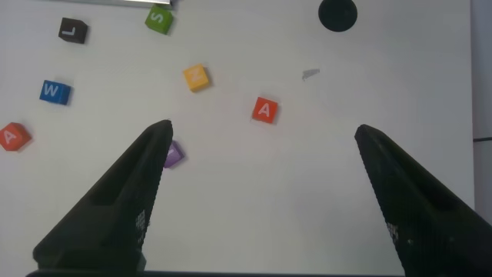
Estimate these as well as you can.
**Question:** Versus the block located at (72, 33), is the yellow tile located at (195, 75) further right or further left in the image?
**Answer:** Right.

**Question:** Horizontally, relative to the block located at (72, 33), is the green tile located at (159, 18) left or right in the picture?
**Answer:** Right.

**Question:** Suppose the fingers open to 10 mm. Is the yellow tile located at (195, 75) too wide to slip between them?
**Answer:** Yes.

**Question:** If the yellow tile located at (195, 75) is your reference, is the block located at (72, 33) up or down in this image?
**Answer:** Up.

